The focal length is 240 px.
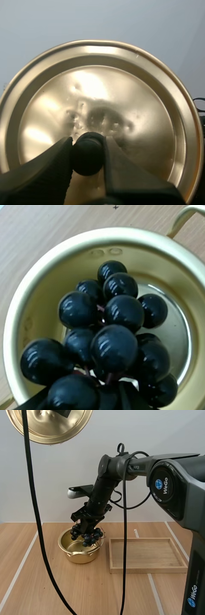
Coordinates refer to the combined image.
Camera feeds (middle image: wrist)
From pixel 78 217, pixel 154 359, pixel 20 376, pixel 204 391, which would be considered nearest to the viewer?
pixel 154 359

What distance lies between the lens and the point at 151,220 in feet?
0.80

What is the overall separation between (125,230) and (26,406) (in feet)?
0.42

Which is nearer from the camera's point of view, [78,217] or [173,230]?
[173,230]

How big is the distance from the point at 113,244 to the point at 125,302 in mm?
73

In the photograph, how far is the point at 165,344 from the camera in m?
0.22

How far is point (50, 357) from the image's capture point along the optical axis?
0.347 ft

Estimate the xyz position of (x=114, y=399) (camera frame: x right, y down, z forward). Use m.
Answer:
(0.005, 0.038, 0.097)

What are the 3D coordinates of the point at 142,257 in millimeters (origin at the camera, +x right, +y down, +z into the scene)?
(29, -35, 172)

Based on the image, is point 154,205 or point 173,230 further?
point 154,205

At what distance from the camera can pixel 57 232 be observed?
0.27m

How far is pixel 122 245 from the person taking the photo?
17.2 cm

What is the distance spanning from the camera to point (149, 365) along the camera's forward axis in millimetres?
106

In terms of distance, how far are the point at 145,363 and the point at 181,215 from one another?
0.328 ft

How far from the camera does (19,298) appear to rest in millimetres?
187

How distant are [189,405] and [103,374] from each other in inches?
3.15

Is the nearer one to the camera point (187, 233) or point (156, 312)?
point (156, 312)

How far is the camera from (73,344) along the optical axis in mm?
111

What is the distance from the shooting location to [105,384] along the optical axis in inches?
4.26

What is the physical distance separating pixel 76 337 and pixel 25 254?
190 mm

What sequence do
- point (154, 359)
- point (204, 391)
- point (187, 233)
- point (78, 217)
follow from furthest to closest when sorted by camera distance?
point (78, 217), point (187, 233), point (204, 391), point (154, 359)

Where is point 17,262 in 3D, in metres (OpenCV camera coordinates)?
(-0.092, -0.049, 0.274)

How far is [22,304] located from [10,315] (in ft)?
0.04
